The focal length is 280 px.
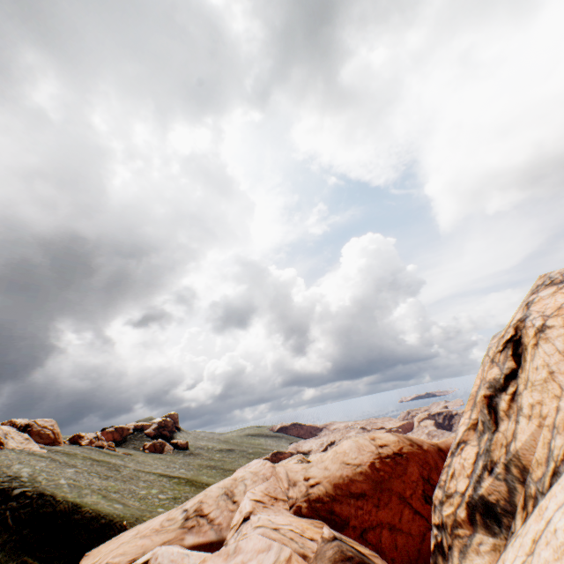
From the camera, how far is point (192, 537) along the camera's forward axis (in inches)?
587

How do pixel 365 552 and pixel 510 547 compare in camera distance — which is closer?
pixel 510 547

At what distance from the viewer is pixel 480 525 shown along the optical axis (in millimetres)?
9680

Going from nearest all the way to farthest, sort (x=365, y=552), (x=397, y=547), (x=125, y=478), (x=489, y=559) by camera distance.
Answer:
(x=489, y=559) < (x=365, y=552) < (x=397, y=547) < (x=125, y=478)

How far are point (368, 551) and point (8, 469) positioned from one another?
37.3m

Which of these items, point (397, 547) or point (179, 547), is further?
point (397, 547)

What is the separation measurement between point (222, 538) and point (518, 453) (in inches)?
578

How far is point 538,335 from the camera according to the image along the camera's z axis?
9641 mm

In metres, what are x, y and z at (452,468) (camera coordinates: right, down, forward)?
(7.17, 7.83, 11.85)

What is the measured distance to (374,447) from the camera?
1847 centimetres

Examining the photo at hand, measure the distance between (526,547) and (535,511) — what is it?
925mm

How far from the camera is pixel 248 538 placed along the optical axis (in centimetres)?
866

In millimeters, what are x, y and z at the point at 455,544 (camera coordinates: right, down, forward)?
(6198, 9384, 10094)

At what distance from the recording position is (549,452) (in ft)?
26.1

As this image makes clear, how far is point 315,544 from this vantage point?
12812mm

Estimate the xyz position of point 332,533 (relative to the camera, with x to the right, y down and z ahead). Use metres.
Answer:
(1.94, 9.63, 10.79)

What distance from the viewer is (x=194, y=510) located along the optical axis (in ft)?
55.0

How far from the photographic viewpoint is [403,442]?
18.4m

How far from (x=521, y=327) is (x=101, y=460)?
7440 centimetres

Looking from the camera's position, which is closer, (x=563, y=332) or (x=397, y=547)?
(x=563, y=332)

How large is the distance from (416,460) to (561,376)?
1173cm

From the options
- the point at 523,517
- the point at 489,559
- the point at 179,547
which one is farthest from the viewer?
the point at 179,547

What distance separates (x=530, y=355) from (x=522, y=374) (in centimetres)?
76
